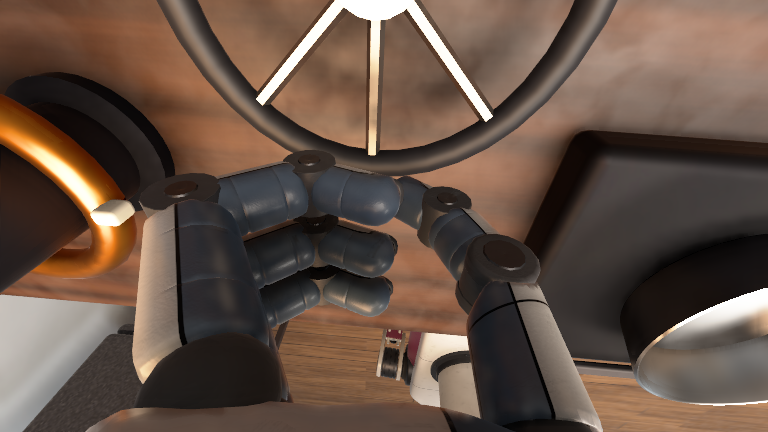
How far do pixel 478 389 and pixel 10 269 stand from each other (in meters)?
0.235

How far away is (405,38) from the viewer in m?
0.175

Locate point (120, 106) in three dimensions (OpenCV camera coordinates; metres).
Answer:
(-0.183, -0.076, 0.203)

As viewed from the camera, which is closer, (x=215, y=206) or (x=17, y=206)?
(x=215, y=206)

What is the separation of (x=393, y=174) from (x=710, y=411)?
3218mm

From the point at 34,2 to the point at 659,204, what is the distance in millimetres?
404

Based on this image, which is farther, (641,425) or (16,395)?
(641,425)

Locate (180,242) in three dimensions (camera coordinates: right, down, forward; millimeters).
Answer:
(-40, 5, 57)

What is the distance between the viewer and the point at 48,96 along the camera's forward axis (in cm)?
19.2

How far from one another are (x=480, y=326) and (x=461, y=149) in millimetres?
102

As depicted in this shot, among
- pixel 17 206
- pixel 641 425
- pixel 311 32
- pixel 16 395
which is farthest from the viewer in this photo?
pixel 641 425

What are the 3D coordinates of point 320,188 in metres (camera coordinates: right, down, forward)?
(-0.018, -0.008, 0.085)

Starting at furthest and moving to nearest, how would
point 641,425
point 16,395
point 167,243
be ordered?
point 641,425 > point 16,395 > point 167,243

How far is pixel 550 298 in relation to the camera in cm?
24.6

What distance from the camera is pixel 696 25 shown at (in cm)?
16.2

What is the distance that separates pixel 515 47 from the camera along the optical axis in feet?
0.570

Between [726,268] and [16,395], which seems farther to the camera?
[16,395]

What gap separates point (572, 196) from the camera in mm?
192

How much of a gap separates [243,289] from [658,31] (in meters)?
0.242

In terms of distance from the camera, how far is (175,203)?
68 mm

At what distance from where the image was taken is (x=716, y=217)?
0.618 ft

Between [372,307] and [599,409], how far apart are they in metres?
2.883

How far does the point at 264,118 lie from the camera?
0.498 feet
